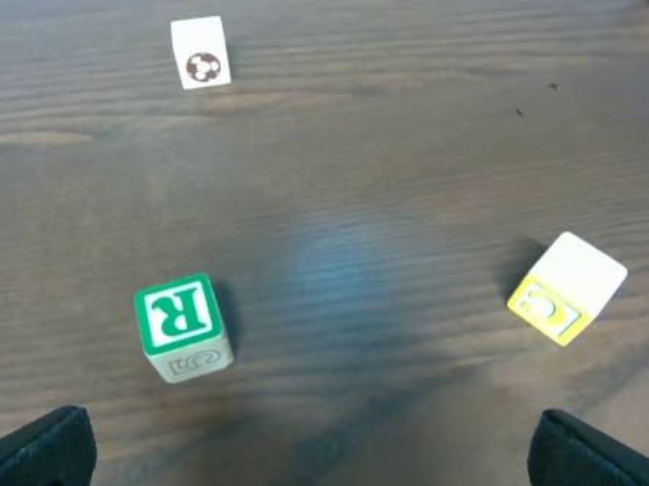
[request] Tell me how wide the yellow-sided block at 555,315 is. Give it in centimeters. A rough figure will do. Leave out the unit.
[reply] 3
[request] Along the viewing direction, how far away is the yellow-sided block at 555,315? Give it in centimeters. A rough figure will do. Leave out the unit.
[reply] 20
